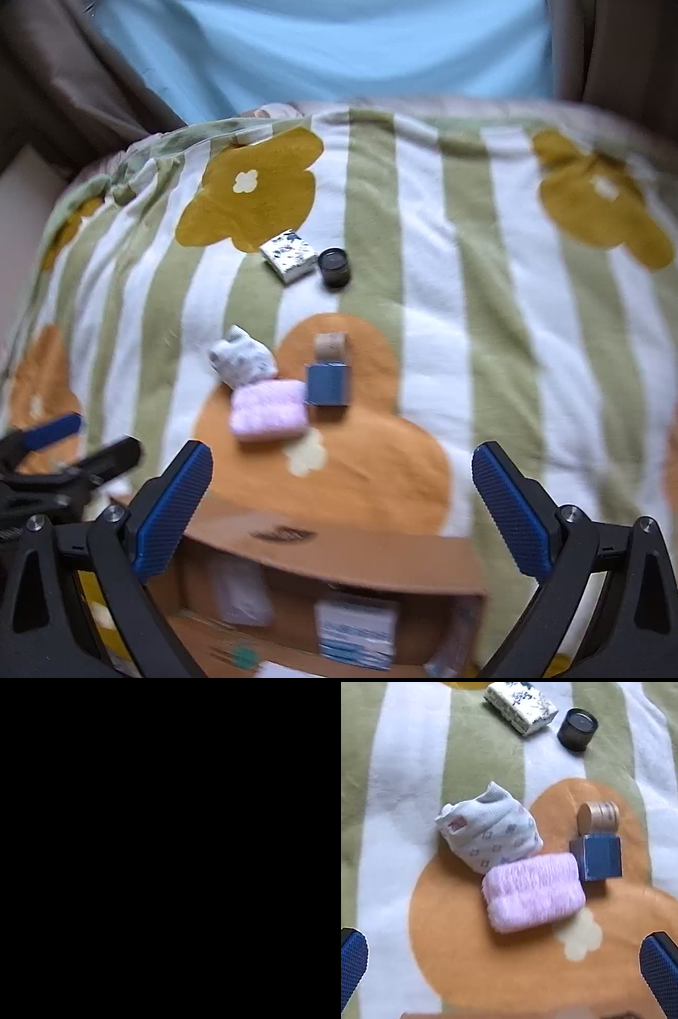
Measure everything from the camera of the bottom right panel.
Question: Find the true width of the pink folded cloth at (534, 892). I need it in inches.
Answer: 2.1 in

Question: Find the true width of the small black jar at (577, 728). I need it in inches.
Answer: 1.3 in

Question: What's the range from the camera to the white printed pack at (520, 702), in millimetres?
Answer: 295 mm

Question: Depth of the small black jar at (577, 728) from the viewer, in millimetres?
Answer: 302 mm

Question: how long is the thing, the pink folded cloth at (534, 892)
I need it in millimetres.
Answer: 78 mm

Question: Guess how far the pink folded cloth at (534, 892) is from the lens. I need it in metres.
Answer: 0.245 m

